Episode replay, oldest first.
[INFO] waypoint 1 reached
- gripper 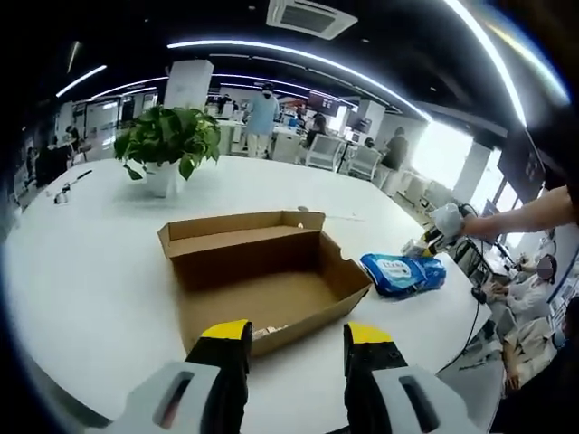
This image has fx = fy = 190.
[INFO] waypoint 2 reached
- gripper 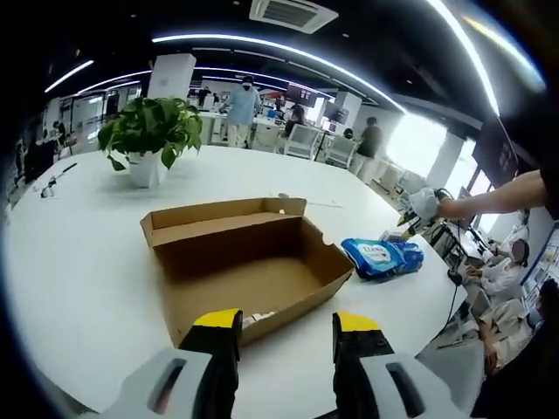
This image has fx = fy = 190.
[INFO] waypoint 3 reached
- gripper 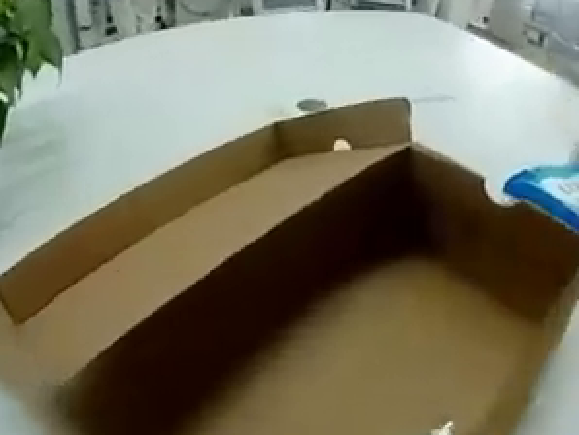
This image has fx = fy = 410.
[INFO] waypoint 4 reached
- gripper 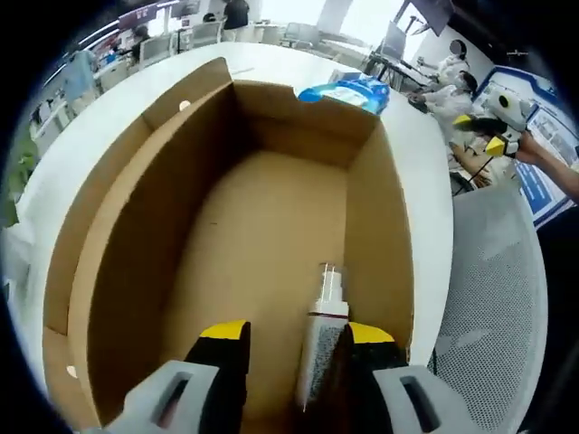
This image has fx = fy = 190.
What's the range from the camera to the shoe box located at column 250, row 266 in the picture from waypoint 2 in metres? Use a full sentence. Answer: The range from the camera to the shoe box located at column 250, row 266 in the picture from waypoint 2 is 0.35 meters.
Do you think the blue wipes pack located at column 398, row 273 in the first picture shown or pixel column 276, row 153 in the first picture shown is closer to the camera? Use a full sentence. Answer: Of the blue wipes pack located at column 398, row 273 in the first picture shown and pixel column 276, row 153 in the first picture shown, the shallower in depth is the blue wipes pack located at column 398, row 273 in the first picture shown.
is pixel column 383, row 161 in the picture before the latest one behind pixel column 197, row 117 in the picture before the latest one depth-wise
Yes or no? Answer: no
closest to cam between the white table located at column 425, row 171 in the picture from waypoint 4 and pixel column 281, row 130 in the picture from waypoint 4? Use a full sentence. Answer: For the white table located at column 425, row 171 in the picture from waypoint 4 versus pixel column 281, row 130 in the picture from waypoint 4, closer to the camera is pixel column 281, row 130 in the picture from waypoint 4.
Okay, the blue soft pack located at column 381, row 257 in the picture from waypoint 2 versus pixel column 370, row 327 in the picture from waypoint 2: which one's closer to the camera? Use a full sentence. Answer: Between the blue soft pack located at column 381, row 257 in the picture from waypoint 2 and pixel column 370, row 327 in the picture from waypoint 2, the one more in the foreground is pixel column 370, row 327 in the picture from waypoint 2.
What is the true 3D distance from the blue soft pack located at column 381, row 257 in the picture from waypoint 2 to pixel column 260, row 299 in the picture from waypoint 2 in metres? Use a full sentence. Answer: The actual distance between the blue soft pack located at column 381, row 257 in the picture from waypoint 2 and pixel column 260, row 299 in the picture from waypoint 2 is close to 0.31 meters.
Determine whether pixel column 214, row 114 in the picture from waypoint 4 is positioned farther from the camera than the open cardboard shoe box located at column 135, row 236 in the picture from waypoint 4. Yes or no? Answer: yes
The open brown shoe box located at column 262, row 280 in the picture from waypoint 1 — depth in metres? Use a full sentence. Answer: In camera coordinates, the open brown shoe box located at column 262, row 280 in the picture from waypoint 1 has a depth of 0.35 meters.
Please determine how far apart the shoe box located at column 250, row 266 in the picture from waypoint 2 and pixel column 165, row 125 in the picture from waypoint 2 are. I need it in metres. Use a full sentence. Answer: The real-world distance between the shoe box located at column 250, row 266 in the picture from waypoint 2 and pixel column 165, row 125 in the picture from waypoint 2 is approximately 0.43 meters.
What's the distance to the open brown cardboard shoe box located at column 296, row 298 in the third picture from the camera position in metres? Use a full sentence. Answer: The depth of the open brown cardboard shoe box located at column 296, row 298 in the third picture is 0.27 meters.
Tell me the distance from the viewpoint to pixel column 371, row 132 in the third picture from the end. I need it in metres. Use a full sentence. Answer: The estimated depth of pixel column 371, row 132 in the third picture from the end from the camera is 2.89 meters.
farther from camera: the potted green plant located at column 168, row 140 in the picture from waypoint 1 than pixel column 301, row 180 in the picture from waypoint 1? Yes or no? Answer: no
